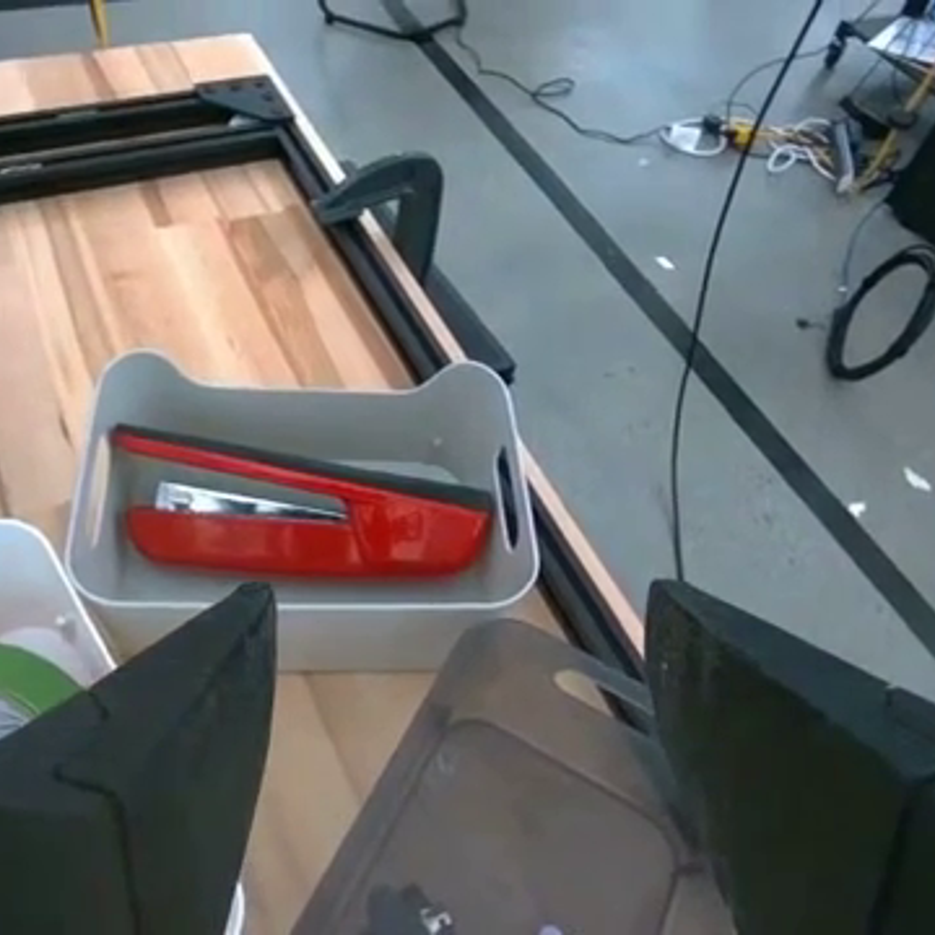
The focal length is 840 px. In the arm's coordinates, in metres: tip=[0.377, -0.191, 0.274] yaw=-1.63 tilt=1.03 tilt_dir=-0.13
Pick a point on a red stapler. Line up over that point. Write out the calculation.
Red stapler: at (406, 528)
Where the gripper would land: below the picture
Offset right in the picture ≈ 0.022 m
Offset up in the picture ≈ 0.176 m
Picture right, in the arm's axes = (cos(yaw), sin(yaw)) = (cos(-1.63), sin(-1.63)) = (-0.059, -0.998)
Picture up, in the arm's axes = (-sin(yaw), cos(yaw)) = (0.998, -0.059)
Move = offset right × picture right + offset up × picture up = 0.022 × (-0.059, -0.998) + 0.176 × (0.998, -0.059) = (0.174, -0.032) m
Goal = tip + move = (0.377, -0.191) + (0.174, -0.032) = (0.551, -0.223) m
Distance to move = √(0.174² + (-0.032)²) = 0.177 m
Already lined up (within 0.02 m)? 0.177 ≥ 0.02, so no
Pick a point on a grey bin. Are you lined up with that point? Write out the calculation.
Grey bin: at (435, 429)
Where the gripper would land: below the picture
Offset right in the picture ≈ 0.039 m
Offset up in the picture ≈ 0.243 m
Picture right, in the arm's axes = (cos(yaw), sin(yaw)) = (cos(-1.63), sin(-1.63)) = (-0.059, -0.998)
Picture up, in the arm's axes = (-sin(yaw), cos(yaw)) = (0.998, -0.059)
Move = offset right × picture right + offset up × picture up = 0.039 × (-0.059, -0.998) + 0.243 × (0.998, -0.059) = (0.240, -0.053) m
Goal = tip + move = (0.377, -0.191) + (0.240, -0.053) = (0.617, -0.244) m
Distance to move = √(0.240² + (-0.053)²) = 0.246 m
Lined up (within 0.02 m)? 0.246 ≥ 0.02, so no
